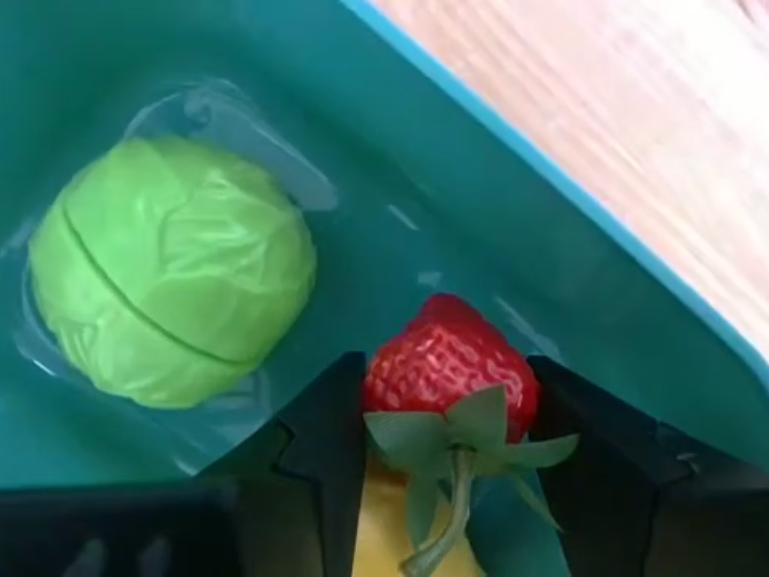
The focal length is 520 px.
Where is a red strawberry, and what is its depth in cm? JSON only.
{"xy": [447, 361], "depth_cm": 8.3}
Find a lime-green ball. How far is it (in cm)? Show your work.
Position in the image: (175, 268)
Opposite edges: (79, 371), (257, 167)
Span in the image = √((257 − 79)² + (371 − 167)²) = 271 px
True span ≈ 4.8 cm
Distance = focal length × true span ÷ span in the image = 520 × 4.8 ÷ 271 = 9.2 cm
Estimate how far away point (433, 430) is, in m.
0.080
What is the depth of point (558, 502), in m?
0.087
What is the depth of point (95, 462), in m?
0.113
